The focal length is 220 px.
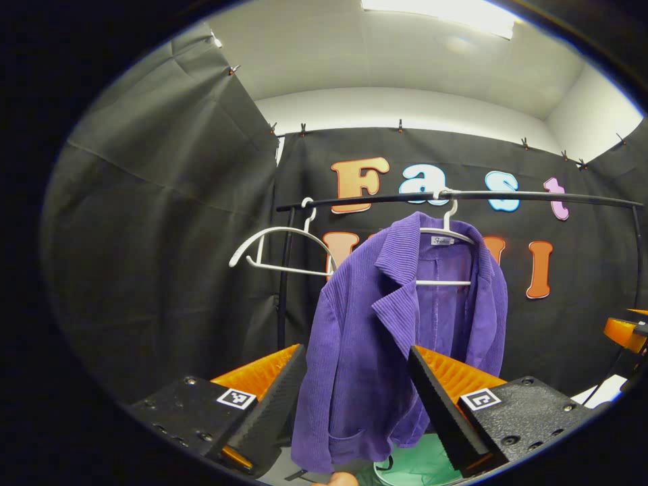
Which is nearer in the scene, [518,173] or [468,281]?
[468,281]

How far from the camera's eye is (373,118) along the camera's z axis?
196.6 cm

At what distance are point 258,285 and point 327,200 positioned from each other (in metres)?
0.606

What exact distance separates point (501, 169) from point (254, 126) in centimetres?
120.5

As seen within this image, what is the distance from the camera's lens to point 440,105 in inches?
70.24

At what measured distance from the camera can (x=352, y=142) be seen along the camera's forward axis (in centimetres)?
102.8

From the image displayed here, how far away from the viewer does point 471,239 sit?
1.022 feet

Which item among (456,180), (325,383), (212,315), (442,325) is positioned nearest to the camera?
(325,383)

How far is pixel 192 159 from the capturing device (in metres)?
0.535

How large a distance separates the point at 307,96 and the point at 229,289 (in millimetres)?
2819

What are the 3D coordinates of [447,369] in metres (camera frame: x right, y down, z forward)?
(0.069, 0.087, 0.091)

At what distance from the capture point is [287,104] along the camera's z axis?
7.517ft

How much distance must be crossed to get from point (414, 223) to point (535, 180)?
985 mm

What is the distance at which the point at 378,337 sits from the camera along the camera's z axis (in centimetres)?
23.3

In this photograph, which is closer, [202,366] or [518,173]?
[202,366]

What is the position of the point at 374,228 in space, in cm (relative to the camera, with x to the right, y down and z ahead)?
(20.7, -6.9, 87.5)

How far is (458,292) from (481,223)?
1.916 ft

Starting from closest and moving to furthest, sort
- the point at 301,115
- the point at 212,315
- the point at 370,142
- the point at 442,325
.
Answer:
the point at 442,325 < the point at 212,315 < the point at 370,142 < the point at 301,115

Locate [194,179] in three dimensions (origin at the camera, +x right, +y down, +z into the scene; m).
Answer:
(-0.411, -0.219, 0.554)

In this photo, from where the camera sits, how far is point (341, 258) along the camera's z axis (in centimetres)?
90.9

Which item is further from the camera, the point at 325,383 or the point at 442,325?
the point at 442,325

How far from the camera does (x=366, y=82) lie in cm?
199.6

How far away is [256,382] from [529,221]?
1.051m
